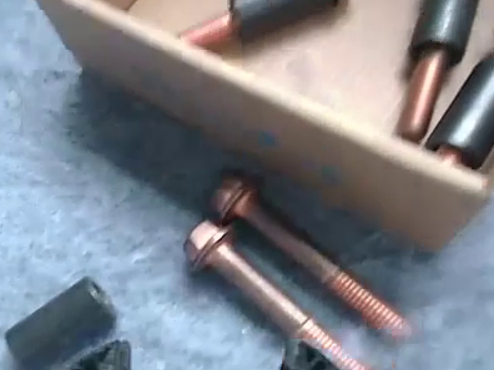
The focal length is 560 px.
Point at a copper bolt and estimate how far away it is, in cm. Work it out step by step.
Position in the image: (235, 199)
Opposite edges: (217, 189), (407, 322)
Apparent span = √((407 − 217)² + (322 − 189)²) = 232 px
Actual span ≈ 7.1 cm
Distance = focal length × actual span ÷ apparent span = 560 × 7.1 ÷ 232 = 17.1 cm
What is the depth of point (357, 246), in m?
0.182
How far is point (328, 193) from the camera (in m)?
0.183
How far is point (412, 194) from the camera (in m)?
0.148
